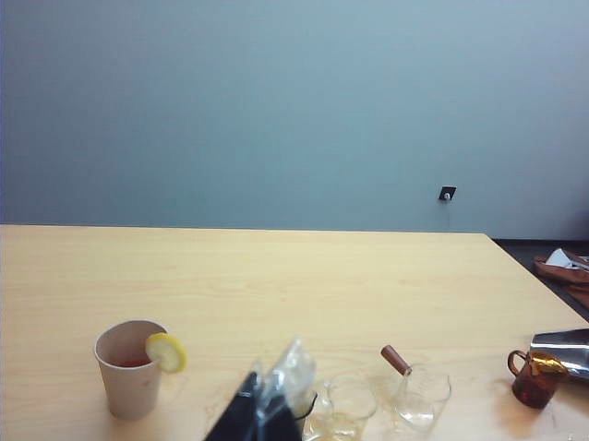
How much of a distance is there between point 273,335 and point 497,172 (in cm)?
216.7

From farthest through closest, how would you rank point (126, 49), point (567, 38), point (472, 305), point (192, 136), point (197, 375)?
point (567, 38), point (192, 136), point (126, 49), point (472, 305), point (197, 375)

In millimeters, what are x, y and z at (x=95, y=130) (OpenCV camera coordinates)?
(-806, -365, 1725)

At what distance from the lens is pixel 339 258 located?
0.855 m

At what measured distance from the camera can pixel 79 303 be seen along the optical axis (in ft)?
2.054

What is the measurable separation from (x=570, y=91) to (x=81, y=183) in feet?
8.075

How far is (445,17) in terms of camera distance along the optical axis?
186.1cm

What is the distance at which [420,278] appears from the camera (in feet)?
2.768

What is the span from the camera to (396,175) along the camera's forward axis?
2.249 m

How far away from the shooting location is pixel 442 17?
6.098 ft

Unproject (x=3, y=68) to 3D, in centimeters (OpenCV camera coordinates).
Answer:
(-105.5, -55.1, 153.8)

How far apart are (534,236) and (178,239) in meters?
2.594

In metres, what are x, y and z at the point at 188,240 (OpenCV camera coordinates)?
(-0.205, 0.039, 0.819)

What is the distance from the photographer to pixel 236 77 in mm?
1761

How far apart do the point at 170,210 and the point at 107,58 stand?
69.7 cm

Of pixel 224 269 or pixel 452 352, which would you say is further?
pixel 224 269

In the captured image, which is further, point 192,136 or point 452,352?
point 192,136

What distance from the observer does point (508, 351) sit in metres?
0.693

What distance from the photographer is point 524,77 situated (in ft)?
6.943

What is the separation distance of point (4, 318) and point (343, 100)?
5.426ft

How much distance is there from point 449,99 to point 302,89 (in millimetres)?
768

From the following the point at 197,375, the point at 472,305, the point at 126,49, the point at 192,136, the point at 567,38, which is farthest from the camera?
the point at 567,38
